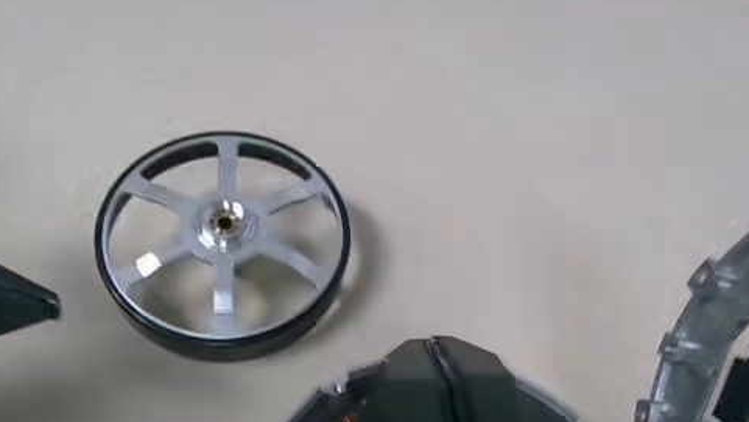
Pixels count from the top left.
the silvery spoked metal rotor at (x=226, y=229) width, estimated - 8.1 cm.
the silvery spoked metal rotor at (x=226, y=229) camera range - 19.6 cm.
